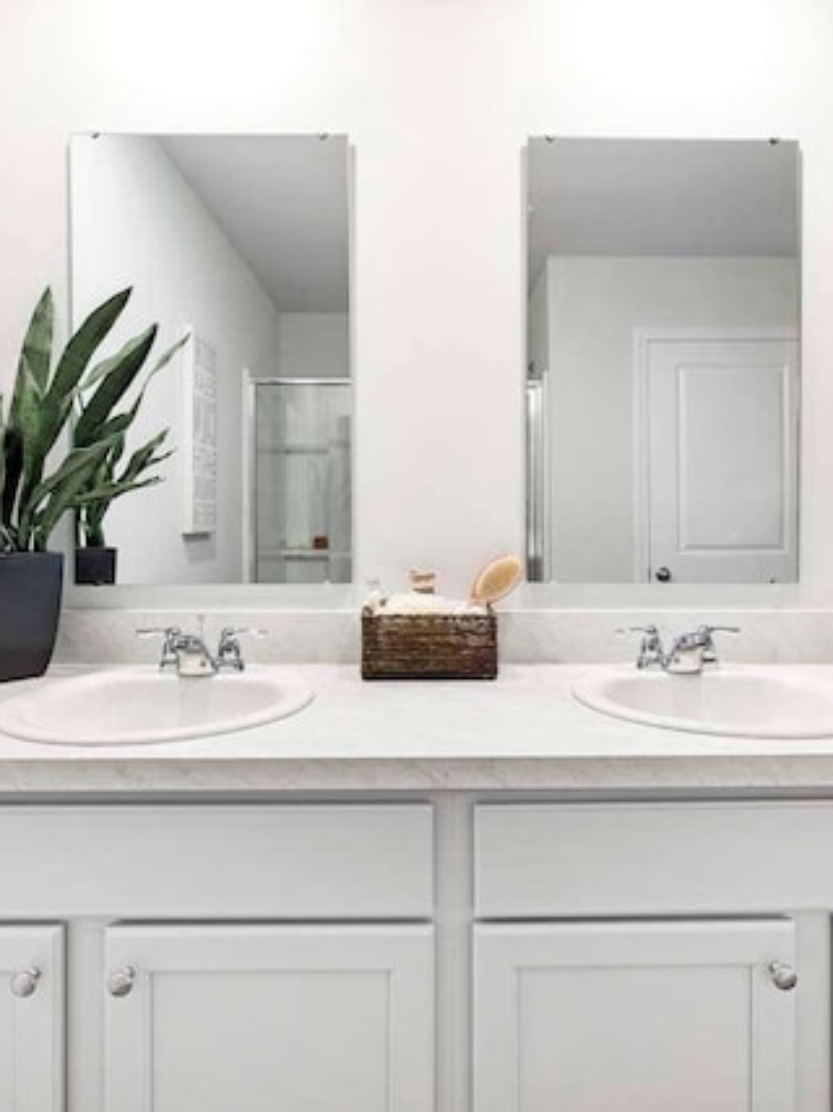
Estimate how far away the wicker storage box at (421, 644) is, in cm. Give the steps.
Endpoints: (360, 644), (498, 644)
True size ~ 24.2 cm
Apparent size = 498 - 360 = 138 px
Focal length ~ 870 px
Depth = focal length * true size / apparent size = 870 * 24.2 / 138 = 152.6 cm
